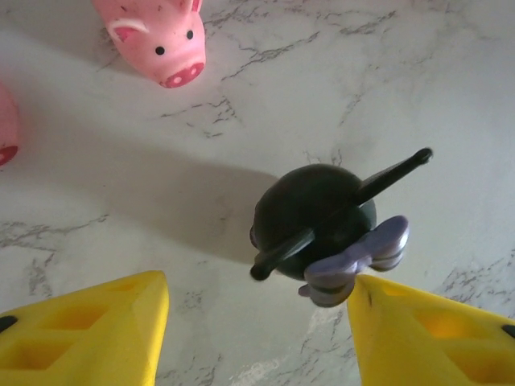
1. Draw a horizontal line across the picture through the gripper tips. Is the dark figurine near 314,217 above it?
yes
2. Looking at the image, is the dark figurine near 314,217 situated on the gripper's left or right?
right
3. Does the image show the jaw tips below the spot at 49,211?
yes
